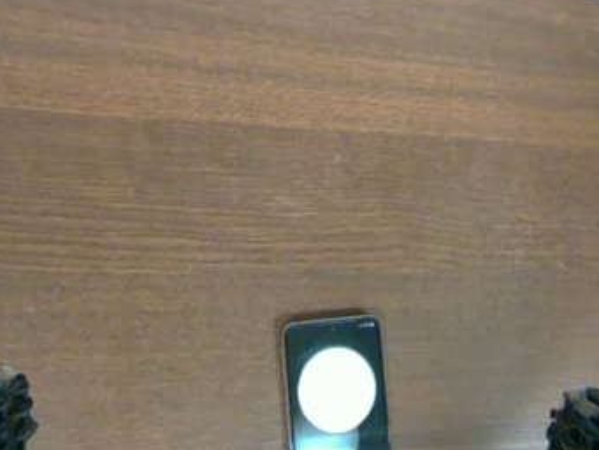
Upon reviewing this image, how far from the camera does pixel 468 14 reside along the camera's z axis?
18.59 inches

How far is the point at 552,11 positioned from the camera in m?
0.499

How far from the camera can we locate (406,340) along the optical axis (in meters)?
0.419

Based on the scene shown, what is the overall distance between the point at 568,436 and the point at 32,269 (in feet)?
1.096

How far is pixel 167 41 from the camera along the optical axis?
1.305 feet

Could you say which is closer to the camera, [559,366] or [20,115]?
[20,115]

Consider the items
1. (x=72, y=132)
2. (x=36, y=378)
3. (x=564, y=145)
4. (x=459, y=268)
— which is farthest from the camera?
(x=564, y=145)

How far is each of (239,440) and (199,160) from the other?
0.188 meters

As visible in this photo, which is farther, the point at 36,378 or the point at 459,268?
the point at 459,268

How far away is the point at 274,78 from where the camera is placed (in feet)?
1.367

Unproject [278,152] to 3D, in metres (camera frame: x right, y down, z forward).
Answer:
(-0.015, -0.053, 0.410)

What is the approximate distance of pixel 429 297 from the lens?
42.8cm

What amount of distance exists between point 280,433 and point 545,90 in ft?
1.164

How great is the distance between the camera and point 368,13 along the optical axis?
0.446m

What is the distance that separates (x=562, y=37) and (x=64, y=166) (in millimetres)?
427

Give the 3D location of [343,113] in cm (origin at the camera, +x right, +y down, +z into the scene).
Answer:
(3.3, -8.4, 42.9)

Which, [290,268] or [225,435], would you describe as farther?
[290,268]

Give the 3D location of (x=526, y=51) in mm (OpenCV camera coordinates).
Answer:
(195, -149, 485)

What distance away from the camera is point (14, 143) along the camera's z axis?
1.187 feet

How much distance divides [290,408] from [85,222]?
0.597ft

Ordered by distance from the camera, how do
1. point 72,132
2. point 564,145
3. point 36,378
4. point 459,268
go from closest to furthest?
1. point 36,378
2. point 72,132
3. point 459,268
4. point 564,145

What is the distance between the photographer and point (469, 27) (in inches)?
18.55

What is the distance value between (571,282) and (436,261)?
126mm
